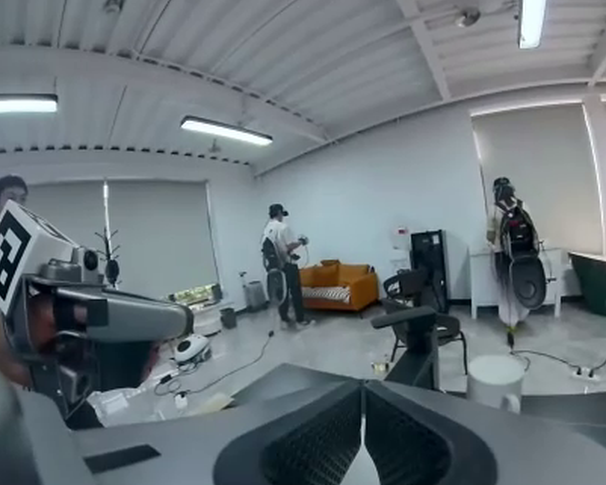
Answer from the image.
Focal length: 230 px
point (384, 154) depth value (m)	3.1
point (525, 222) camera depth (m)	1.3
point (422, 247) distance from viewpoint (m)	2.4
